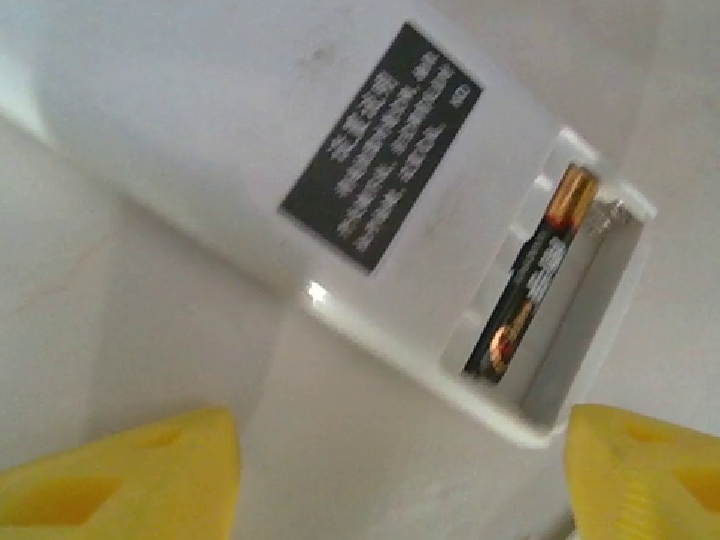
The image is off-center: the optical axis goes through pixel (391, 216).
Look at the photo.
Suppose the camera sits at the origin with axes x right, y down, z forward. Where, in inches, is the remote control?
[-1.0, -0.9, 3.1]

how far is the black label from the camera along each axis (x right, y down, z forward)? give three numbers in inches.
[-0.1, -0.4, 3.5]

